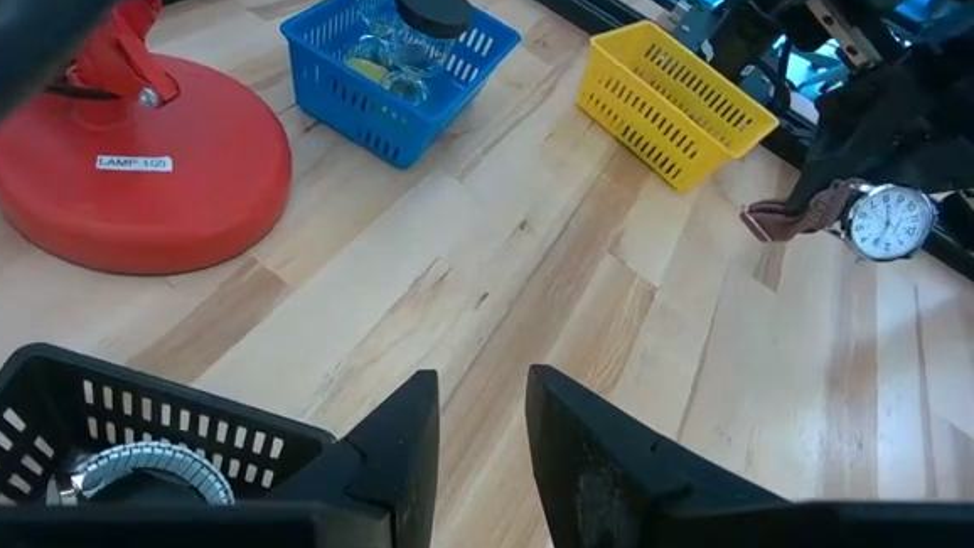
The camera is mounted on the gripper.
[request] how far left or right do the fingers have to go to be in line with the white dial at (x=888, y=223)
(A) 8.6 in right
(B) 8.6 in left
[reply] (A) 8.6 in right
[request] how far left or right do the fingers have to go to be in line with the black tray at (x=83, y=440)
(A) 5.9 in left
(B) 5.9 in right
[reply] (A) 5.9 in left
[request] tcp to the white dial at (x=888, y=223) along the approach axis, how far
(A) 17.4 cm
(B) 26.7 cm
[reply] (A) 17.4 cm
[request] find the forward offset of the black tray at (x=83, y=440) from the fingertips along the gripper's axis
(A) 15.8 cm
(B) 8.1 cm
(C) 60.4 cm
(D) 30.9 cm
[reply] (B) 8.1 cm
